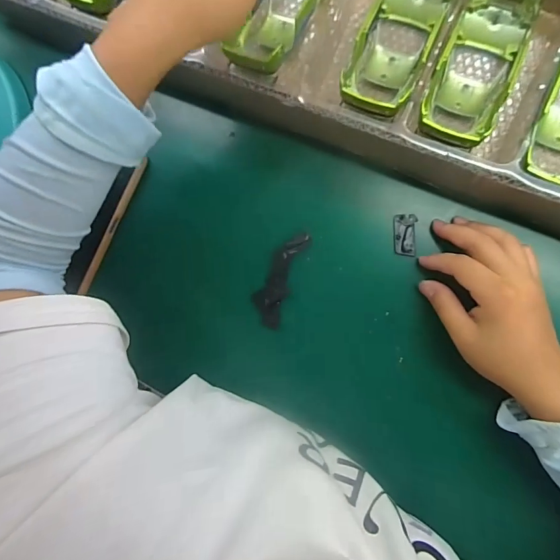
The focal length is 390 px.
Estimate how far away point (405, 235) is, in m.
0.317
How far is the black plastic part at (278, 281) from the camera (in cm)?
33.7
